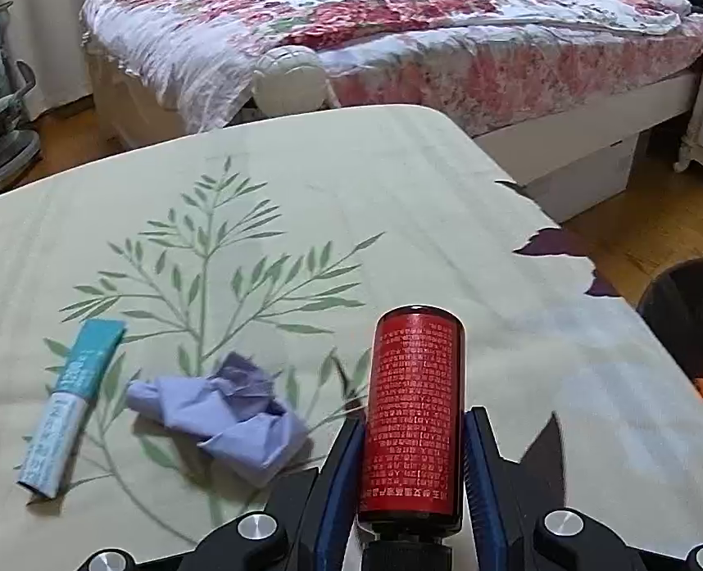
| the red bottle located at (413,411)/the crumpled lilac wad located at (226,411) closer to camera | The red bottle. |
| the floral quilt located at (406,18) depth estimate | 74.1 centimeters. |
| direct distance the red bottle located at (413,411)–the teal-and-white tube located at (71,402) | 15.1 centimeters. |
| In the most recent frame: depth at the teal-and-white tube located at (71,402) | 18.0 centimeters. |
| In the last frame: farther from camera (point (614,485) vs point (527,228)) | Point (527,228). |
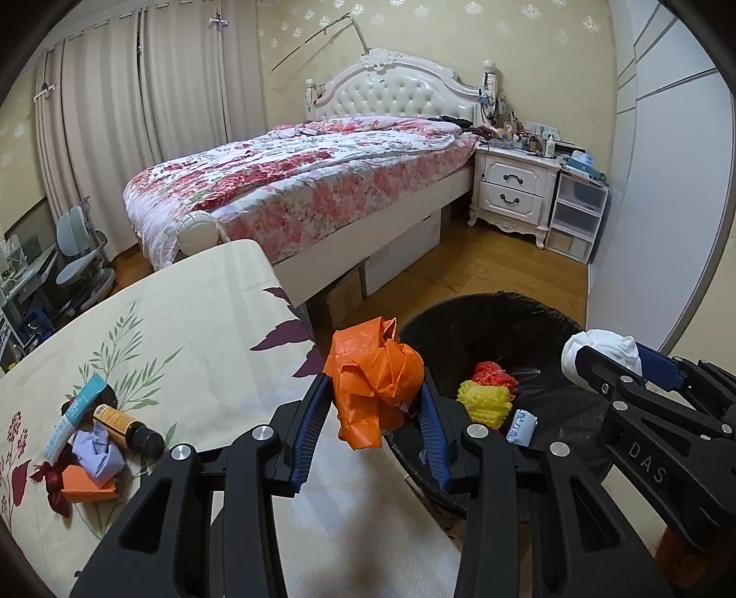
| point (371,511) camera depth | 11.9 centimeters. |
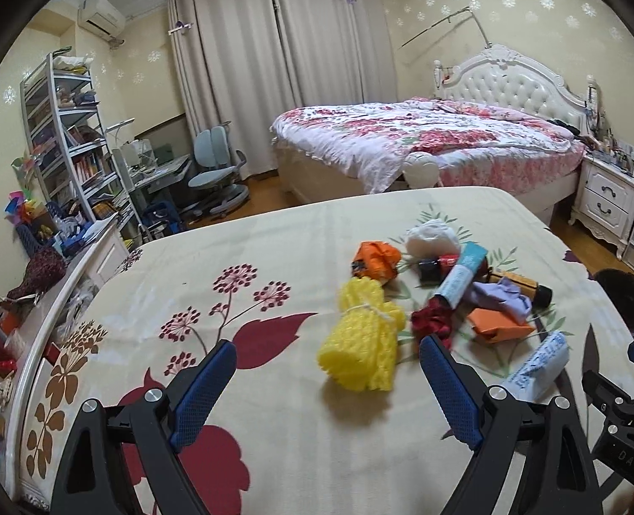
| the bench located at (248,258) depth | 32.8 centimeters. |
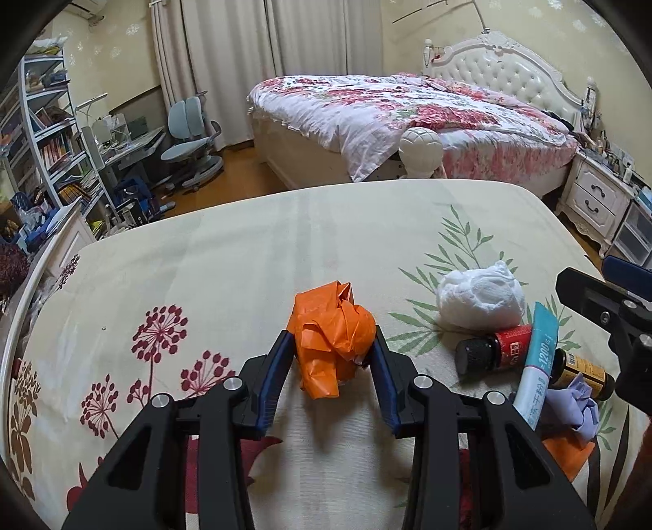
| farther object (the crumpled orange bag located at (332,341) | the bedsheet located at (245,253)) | The bedsheet. |
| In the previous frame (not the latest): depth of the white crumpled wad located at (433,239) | 22.7 centimeters. |
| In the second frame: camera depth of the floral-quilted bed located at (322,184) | 72.5 centimeters. |
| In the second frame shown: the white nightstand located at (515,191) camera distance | 141.8 centimeters. |
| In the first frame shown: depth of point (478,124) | 85.2 centimeters. |
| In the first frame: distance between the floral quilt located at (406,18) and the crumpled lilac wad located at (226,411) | 75.9 centimeters. |
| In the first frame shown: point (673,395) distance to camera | 18.5 centimeters. |
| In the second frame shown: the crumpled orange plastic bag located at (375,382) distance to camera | 9.6 centimeters. |
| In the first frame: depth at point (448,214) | 28.6 centimeters. |
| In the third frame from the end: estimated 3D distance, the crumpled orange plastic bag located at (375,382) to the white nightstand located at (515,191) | 174.0 centimeters. |
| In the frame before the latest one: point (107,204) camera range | 119.8 centimeters. |
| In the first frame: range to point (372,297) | 23.4 centimeters. |
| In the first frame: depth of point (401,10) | 74.7 centimeters. |
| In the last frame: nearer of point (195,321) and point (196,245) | Point (195,321). |
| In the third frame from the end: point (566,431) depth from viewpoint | 24.4 centimeters. |
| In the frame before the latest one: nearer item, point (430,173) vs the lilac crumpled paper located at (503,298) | The lilac crumpled paper located at (503,298). |
